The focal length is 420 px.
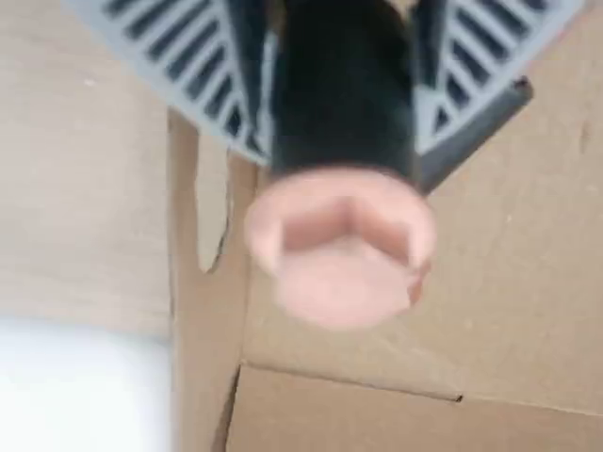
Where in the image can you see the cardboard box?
(528, 283)

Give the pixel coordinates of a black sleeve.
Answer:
(341, 104)

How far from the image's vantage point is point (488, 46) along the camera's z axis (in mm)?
95
